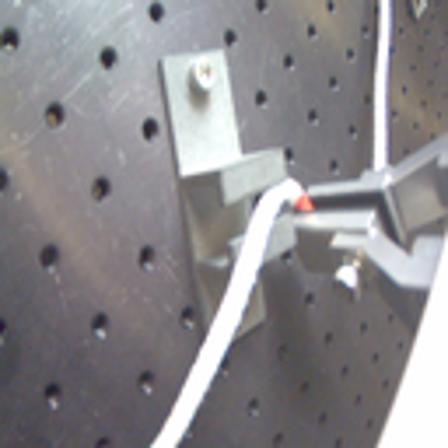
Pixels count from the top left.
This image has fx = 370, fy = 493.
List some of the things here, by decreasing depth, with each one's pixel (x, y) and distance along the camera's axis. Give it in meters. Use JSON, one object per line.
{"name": "silver screw", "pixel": [201, 75], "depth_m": 0.134}
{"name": "gray metal bracket", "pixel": [218, 183], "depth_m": 0.115}

